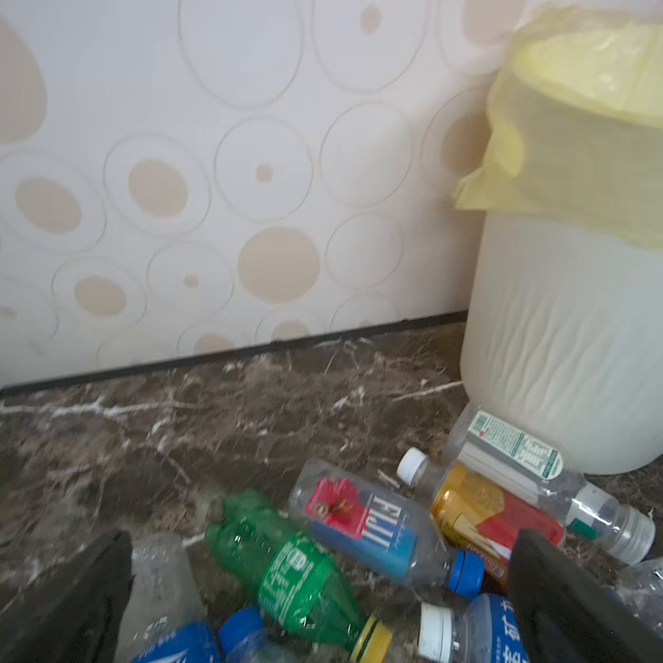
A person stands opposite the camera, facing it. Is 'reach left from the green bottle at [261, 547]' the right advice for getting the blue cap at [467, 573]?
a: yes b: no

a

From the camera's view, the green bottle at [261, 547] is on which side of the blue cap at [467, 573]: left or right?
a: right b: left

b

